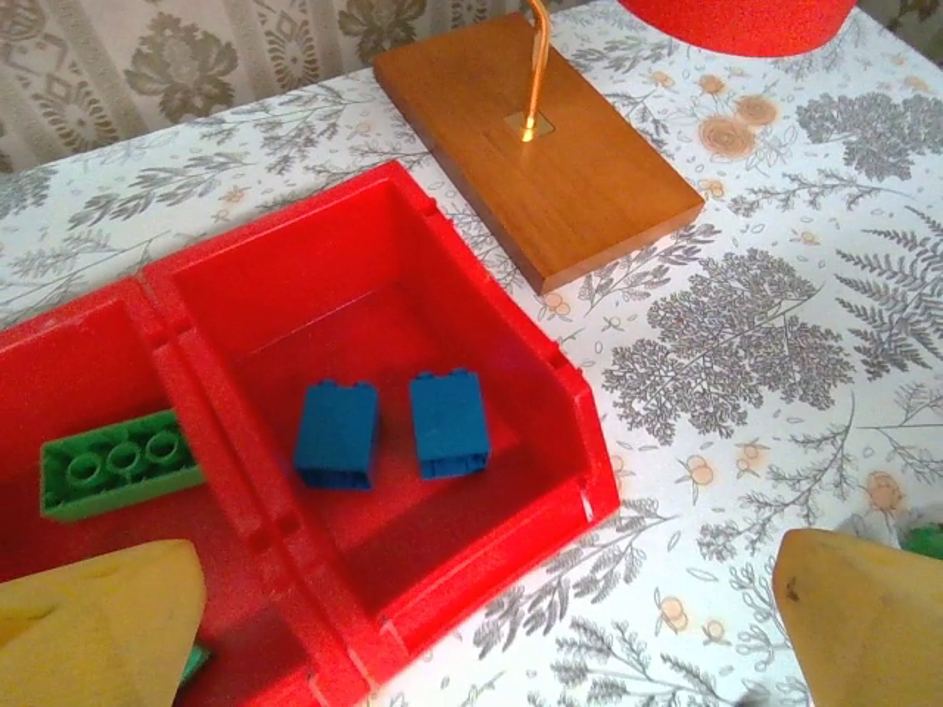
Prompt: Suppose the green brick located at (103, 470) and the blue brick located at (453, 448) swapped spots. In the image, which side of the green brick located at (103, 470) would the blue brick located at (453, 448) then be on: right or left?
Response: left

Prompt: If the picture were reflected across its vertical centre line, is the green brick located at (103, 470) then to the left or right of the blue brick located at (453, 448)?
Response: right

